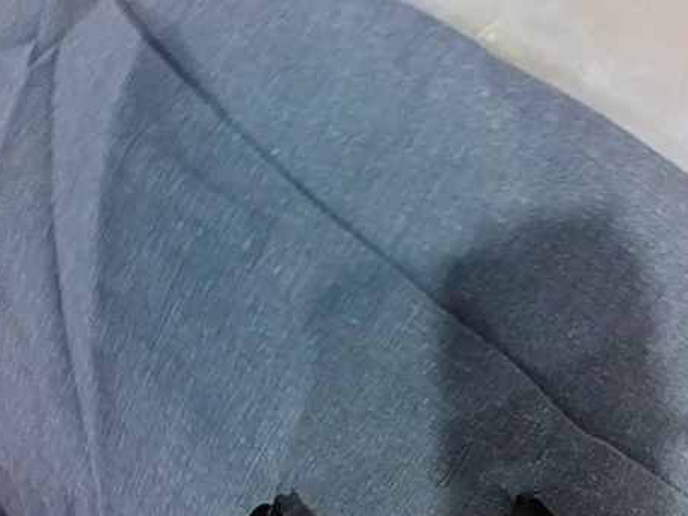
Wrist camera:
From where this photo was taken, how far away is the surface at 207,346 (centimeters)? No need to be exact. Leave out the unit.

10

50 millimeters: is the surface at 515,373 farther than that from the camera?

Yep.

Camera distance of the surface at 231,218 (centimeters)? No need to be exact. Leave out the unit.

10

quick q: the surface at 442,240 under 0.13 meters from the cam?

Yep.

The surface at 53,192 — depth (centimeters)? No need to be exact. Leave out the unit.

11

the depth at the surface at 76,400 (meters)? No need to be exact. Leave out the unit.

0.11

